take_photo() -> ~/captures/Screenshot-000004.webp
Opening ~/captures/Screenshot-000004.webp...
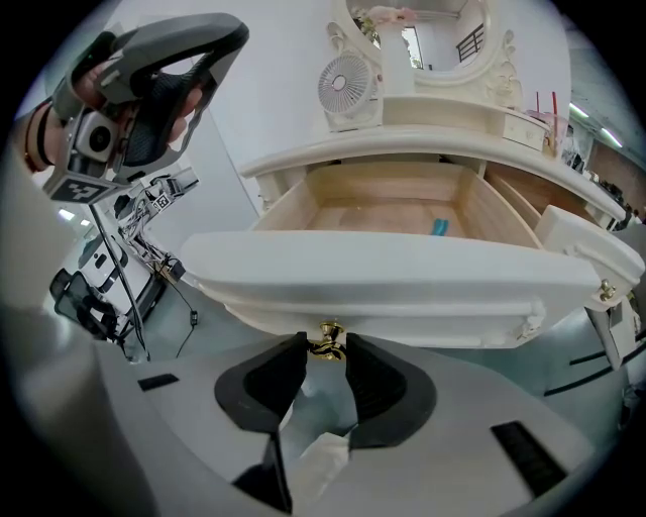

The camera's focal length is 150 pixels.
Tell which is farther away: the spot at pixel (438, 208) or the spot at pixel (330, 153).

The spot at pixel (438, 208).

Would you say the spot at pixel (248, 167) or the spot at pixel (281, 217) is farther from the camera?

The spot at pixel (248, 167).

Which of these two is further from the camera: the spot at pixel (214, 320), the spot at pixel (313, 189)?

The spot at pixel (214, 320).

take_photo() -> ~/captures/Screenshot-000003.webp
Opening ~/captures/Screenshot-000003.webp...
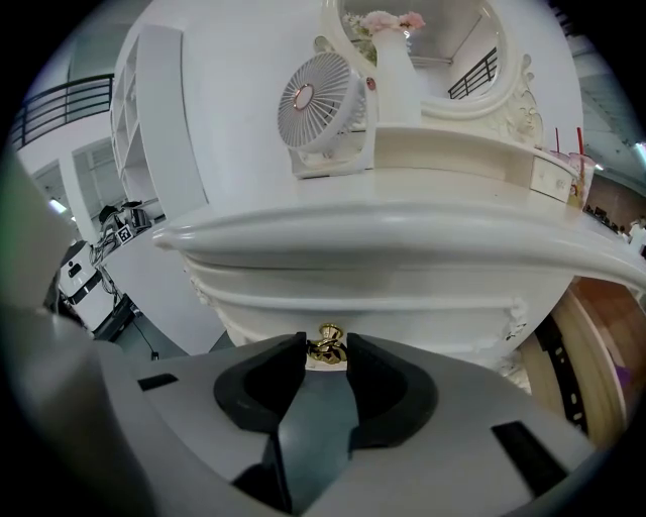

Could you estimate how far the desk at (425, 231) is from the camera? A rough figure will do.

0.05 m.

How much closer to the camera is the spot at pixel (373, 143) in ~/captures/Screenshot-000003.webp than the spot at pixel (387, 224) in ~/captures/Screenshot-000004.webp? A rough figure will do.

0.10 m.

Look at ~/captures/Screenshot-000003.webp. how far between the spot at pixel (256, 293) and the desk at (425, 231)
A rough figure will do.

0.11 m.

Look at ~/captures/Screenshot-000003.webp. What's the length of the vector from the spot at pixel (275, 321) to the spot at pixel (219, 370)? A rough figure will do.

0.07 m.

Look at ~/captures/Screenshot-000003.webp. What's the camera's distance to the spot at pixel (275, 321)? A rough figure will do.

0.12 m.

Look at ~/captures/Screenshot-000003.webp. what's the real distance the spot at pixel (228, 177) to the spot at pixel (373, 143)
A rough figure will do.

0.68 m.

